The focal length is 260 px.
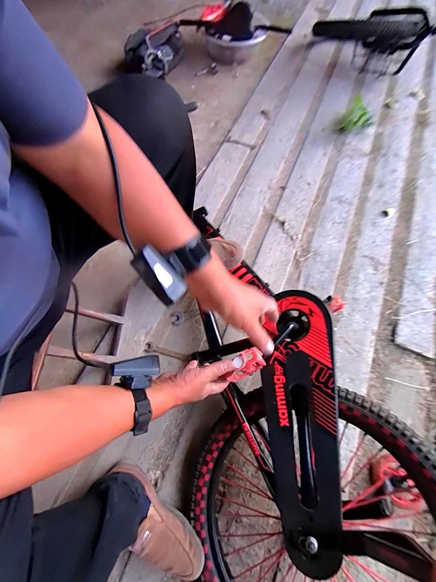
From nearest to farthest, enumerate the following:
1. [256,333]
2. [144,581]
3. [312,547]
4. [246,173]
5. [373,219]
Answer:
[256,333], [312,547], [144,581], [373,219], [246,173]

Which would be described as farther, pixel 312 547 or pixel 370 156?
pixel 370 156

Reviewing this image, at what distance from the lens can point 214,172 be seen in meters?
0.996

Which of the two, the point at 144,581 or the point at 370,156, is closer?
the point at 144,581

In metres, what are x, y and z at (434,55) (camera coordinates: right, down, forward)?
(0.964, -1.045, 1.146)

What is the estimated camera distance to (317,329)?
0.537m

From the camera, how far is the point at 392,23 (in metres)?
1.003

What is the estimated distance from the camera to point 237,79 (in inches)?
50.29

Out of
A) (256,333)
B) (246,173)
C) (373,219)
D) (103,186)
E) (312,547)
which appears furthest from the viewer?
(246,173)

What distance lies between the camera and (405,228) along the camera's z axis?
897 millimetres

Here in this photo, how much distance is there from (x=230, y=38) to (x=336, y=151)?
734 mm

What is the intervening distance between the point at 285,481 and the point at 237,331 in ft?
1.235

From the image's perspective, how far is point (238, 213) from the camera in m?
0.909

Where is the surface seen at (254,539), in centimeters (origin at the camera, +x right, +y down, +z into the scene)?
(7.7, 52.9, 55.0)

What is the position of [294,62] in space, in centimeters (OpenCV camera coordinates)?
(35.1, -104.8, 118.3)

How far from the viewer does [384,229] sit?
88.2 cm

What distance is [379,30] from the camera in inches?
41.86

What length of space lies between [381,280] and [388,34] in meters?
1.066

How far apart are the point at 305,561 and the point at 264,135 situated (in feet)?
4.138

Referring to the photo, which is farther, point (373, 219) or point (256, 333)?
point (373, 219)

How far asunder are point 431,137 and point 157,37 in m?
1.279

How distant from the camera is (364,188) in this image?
3.160 feet

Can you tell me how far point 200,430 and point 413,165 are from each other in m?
1.216
